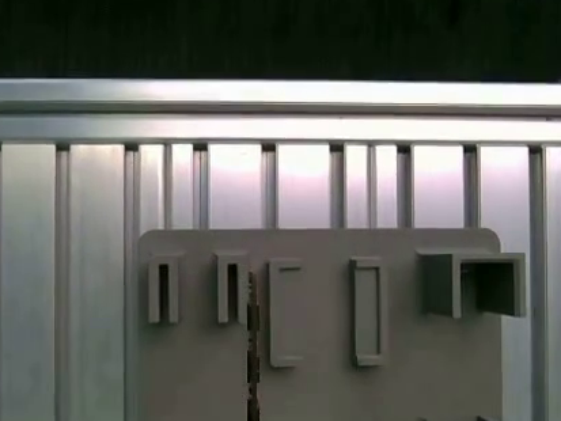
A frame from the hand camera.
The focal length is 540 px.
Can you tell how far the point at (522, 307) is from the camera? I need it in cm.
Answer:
28.3 centimeters, roughly.
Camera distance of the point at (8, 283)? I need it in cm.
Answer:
Approximately 28.8 centimeters.
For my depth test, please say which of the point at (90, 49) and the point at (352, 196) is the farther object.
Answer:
The more distant is the point at (90, 49).
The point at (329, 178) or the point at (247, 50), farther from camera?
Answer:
The point at (247, 50) is deeper.
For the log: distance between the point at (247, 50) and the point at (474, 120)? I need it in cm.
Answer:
87.9 centimeters or so.
